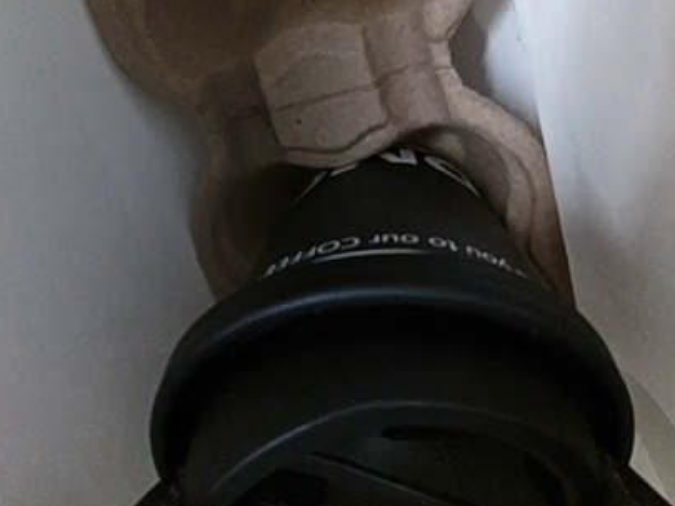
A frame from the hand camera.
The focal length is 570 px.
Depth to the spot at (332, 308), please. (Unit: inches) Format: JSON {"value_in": 2.9}
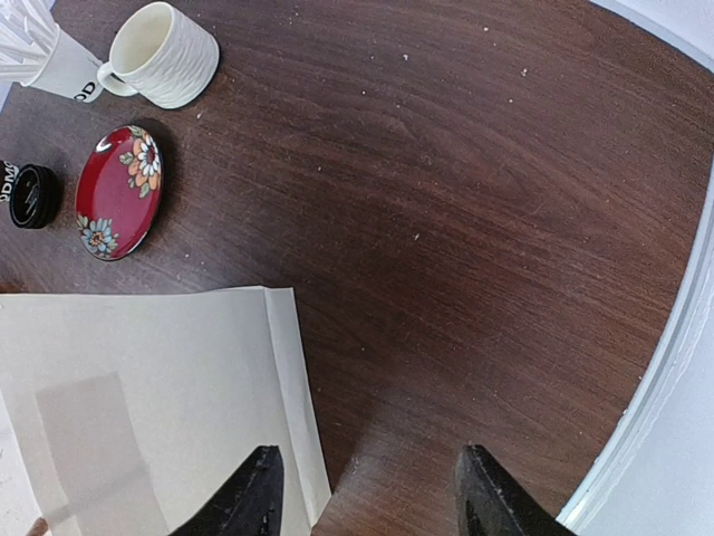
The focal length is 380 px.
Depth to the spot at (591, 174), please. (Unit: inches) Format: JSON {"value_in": 11.2}
